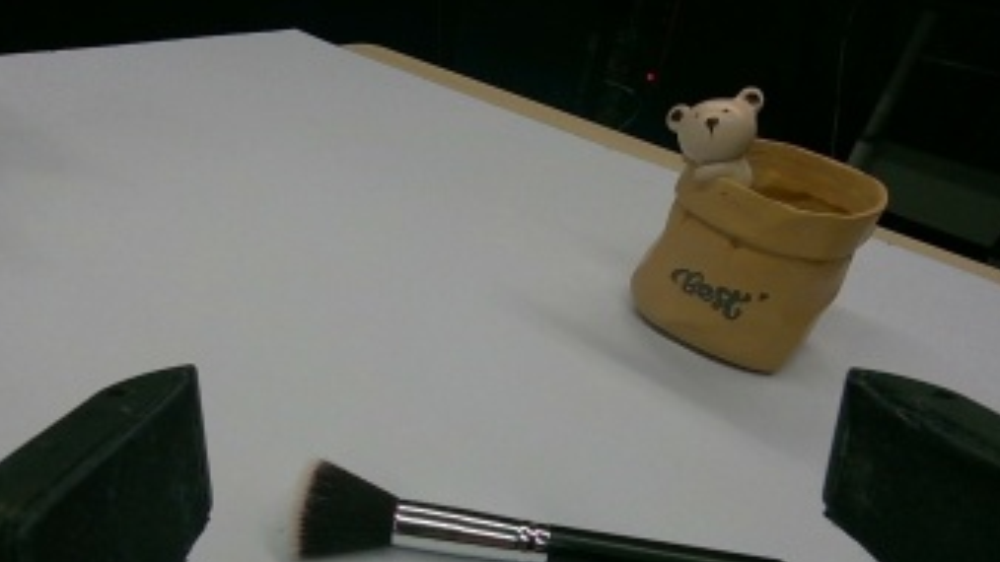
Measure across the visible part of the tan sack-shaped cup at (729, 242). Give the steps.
True size ≈ 10.0 cm
Opposite edges: (673, 340), (786, 145)
Size in the image = sqrt((786 - 673)^2 + (340 - 145)^2) = 225 px
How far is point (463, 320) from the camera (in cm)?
28.8
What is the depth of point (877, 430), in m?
0.081
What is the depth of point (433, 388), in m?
0.251
